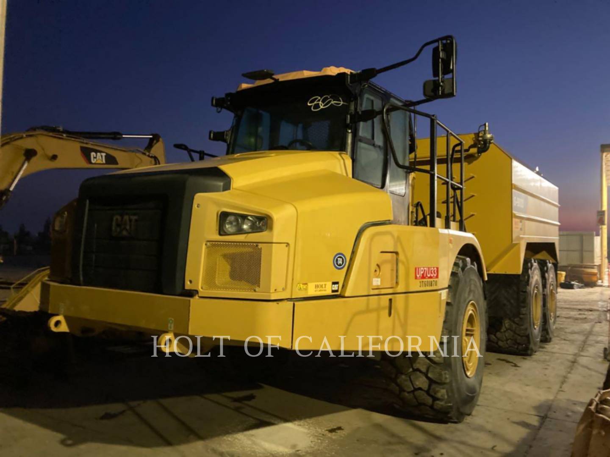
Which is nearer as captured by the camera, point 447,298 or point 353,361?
point 447,298

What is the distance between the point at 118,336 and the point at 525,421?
3.48 metres

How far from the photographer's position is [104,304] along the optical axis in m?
3.42

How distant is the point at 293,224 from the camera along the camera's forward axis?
3076 millimetres

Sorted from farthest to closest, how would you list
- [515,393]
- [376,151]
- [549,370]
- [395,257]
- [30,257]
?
1. [30,257]
2. [549,370]
3. [515,393]
4. [376,151]
5. [395,257]

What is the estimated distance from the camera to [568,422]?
4449 millimetres

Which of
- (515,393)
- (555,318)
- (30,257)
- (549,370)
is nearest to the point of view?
(515,393)

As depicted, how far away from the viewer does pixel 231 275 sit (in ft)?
10.1

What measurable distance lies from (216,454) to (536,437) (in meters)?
2.51

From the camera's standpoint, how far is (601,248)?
25.8 meters

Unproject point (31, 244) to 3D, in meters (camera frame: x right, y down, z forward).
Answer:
(-22.96, 1.37, 43.28)

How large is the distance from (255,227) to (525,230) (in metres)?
5.23

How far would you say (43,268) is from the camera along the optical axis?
6445 millimetres

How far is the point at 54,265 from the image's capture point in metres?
3.99

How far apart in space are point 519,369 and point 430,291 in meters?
3.37

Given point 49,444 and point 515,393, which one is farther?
point 515,393

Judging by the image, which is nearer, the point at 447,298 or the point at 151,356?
the point at 447,298

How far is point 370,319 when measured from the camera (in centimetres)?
349

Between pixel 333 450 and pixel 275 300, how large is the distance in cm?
145

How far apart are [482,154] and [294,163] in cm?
383

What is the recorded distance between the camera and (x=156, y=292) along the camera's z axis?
129 inches

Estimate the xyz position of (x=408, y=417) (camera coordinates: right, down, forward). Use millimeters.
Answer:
(894, 1637, 4445)

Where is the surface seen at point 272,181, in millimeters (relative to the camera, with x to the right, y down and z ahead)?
(-225, -321, 3527)
